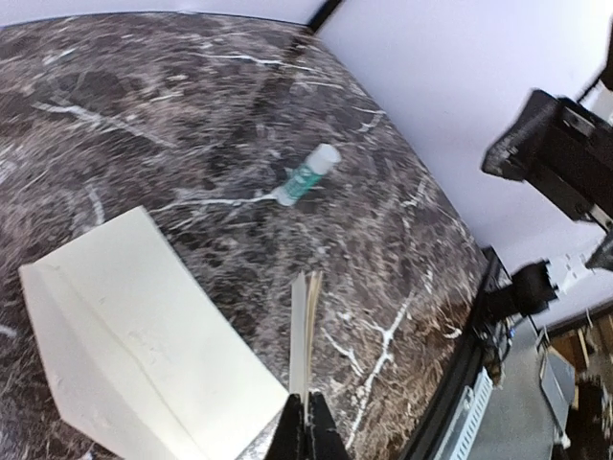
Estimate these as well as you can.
Prompt: Could you tell me how far apart the point at (80,428) and the point at (249,400) really are? Roughly is fine. Tell me briefly.
Response: I'd say 14cm.

Prompt: Which lies at the greater depth: the point at (80,428) or the point at (187,109)? Tell me briefly.
Response: The point at (187,109).

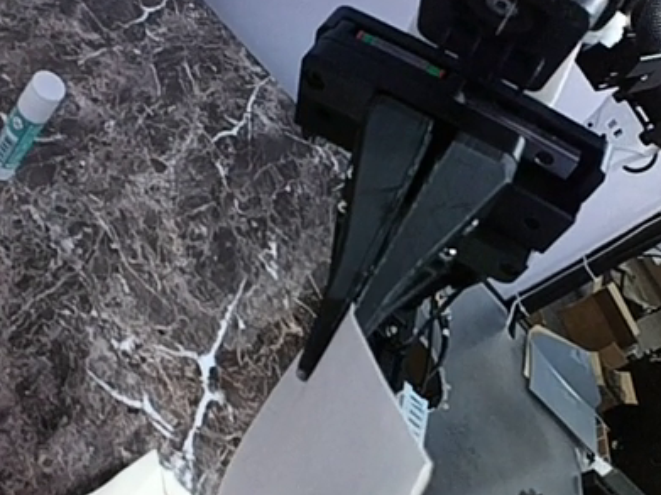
Prompt: Could you tell me how far apart the point at (105,46) and the point at (171,16) really are? Roughly is fine. Tell me briefly.
Response: I'd say 14cm.

Prompt: Which lies at the greater depth: the point at (245,196) or the point at (582,247)? Tell me briefly.
Response: The point at (582,247).

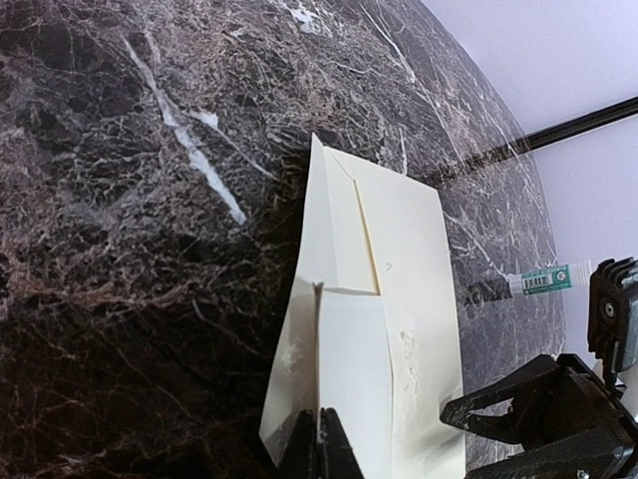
Prompt: Could you tell me how far apart the point at (67,362) and the point at (94,175) really are? Roughly is fine. Tell me briefly.
Response: I'd say 5cm.

Prompt: Which lies at the greater depth: the point at (294,130) or the point at (67,362)? Tell me briefly.
Response: The point at (294,130).

